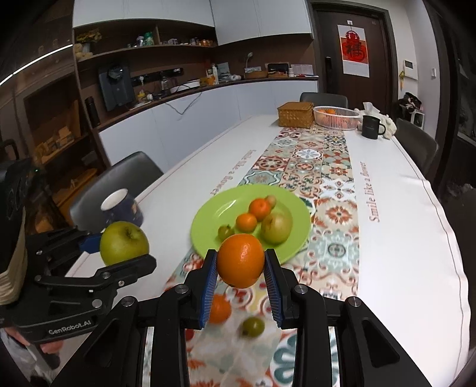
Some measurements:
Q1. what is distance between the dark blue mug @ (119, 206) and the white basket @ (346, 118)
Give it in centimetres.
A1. 91.5 centimetres

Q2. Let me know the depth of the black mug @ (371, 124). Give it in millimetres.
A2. 590 millimetres

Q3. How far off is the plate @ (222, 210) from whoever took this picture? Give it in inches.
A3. 14.9 inches

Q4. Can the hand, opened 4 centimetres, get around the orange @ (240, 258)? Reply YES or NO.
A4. YES

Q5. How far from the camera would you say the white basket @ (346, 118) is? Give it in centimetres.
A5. 68.0 centimetres

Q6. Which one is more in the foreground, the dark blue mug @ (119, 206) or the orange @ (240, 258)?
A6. The orange

